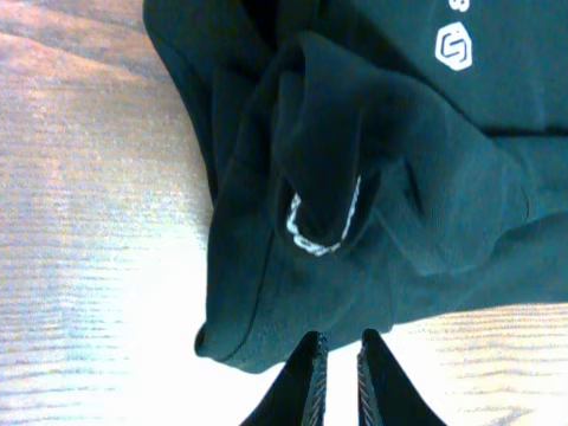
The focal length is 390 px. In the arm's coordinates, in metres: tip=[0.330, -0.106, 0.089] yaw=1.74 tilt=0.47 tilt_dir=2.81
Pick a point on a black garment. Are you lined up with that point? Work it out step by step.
Black garment: pixel (527, 159)
Going straight down, the gripper lands at: (295, 290)
Gap right in the picture ≈ 0.126 m
Gap up in the picture ≈ 0.058 m
Picture right, in the arm's axes = (cos(yaw), sin(yaw)) = (cos(1.74), sin(1.74)) = (-0.168, 0.986)
Picture up, in the arm's axes = (-sin(yaw), cos(yaw)) = (-0.986, -0.168)
Move = gap right × picture right + gap up × picture up = 0.126 × (-0.168, 0.986) + 0.058 × (-0.986, -0.168) = (-0.078, 0.114) m
Target = tip + move = (0.330, -0.106) + (-0.078, 0.114) = (0.252, 0.008) m
Length of the move = √((-0.078)² + 0.114²) = 0.138 m
Lined up (within 0.02 m)? 0.138 ≥ 0.02, so no
